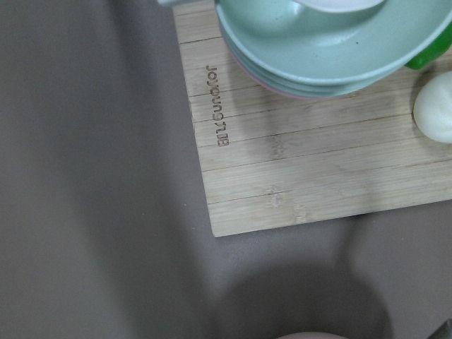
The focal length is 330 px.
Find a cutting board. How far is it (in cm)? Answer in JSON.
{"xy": [286, 162], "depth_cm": 29.5}
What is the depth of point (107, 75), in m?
0.30
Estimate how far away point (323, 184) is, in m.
0.30
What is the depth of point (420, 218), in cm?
32.1
